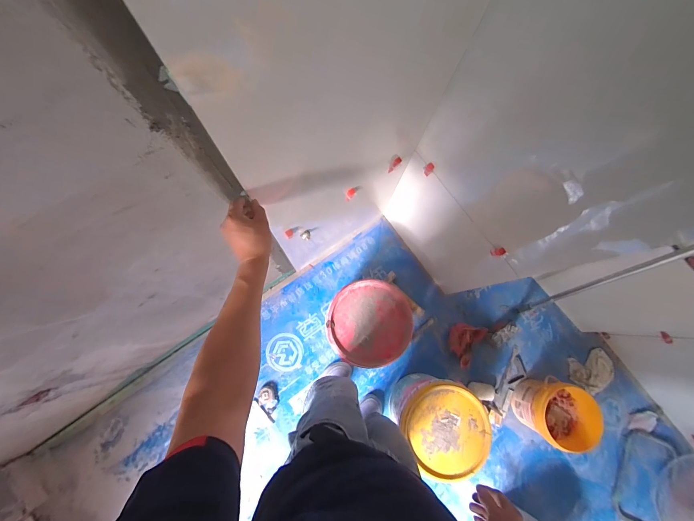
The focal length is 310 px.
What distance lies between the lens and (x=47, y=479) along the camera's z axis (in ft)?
3.70

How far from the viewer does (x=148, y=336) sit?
93.7 cm

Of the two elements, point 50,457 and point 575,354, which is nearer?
point 50,457

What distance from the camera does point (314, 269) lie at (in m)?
1.45

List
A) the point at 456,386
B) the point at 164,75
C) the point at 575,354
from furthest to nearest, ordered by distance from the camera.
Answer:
the point at 575,354, the point at 456,386, the point at 164,75

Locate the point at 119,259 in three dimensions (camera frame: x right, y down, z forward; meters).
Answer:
(-0.384, -0.002, 0.521)

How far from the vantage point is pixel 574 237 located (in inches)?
57.80

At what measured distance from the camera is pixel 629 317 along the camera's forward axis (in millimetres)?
1239

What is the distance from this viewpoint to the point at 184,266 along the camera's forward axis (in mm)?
700

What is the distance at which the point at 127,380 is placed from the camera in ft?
4.03

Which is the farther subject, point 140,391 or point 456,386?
point 140,391

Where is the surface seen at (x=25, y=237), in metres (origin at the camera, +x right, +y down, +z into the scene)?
(-0.384, -0.028, 0.368)

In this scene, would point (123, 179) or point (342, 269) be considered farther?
point (342, 269)

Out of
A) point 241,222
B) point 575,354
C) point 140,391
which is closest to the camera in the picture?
point 241,222

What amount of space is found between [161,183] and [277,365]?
3.426 ft

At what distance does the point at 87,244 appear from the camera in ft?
1.45

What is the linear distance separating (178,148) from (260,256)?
7.65 inches

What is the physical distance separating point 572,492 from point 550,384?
19.93 inches

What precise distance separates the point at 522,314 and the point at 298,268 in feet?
3.46

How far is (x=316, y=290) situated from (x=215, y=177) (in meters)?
0.96

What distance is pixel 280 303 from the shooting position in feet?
4.61

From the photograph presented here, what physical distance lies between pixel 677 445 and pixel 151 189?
6.838 feet

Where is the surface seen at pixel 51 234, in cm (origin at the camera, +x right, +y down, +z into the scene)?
(-37.1, -3.2, 38.8)
